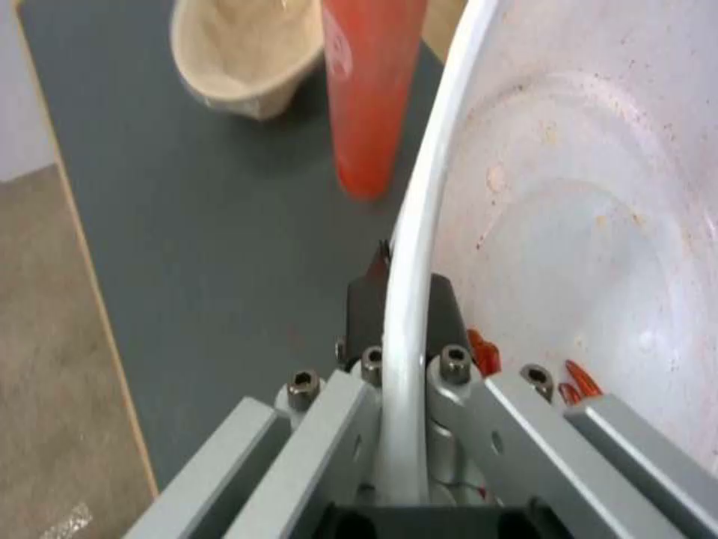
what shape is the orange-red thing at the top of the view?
long and tapered, rounded end

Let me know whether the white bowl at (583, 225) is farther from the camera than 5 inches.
Yep.

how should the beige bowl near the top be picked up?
by the rim, keeping it level

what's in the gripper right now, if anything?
The gripper has its fingers on either side of the rim of a large white bowl-like container.

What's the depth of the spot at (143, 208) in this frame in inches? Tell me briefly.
Maybe 13.7 inches.

